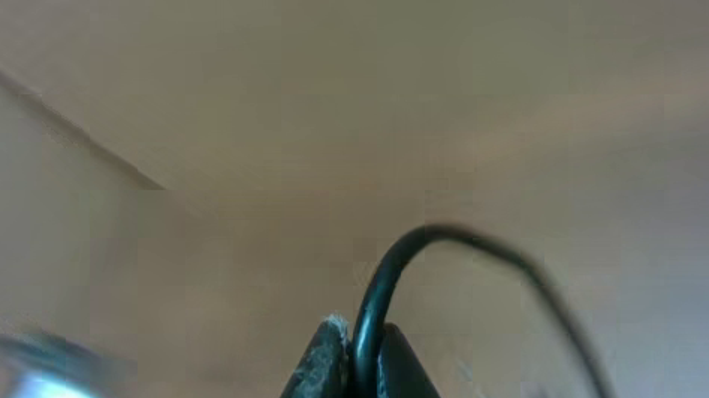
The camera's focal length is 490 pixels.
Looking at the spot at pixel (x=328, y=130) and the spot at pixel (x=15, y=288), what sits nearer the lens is the spot at pixel (x=328, y=130).
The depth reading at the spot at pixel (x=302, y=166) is 0.82 meters.
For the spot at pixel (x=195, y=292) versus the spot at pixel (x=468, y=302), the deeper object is the spot at pixel (x=195, y=292).
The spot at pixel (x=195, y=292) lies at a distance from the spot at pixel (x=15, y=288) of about 0.35 meters.
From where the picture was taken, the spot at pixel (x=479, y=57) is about 0.56 meters away.
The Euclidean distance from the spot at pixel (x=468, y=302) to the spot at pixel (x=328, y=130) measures 0.34 meters.
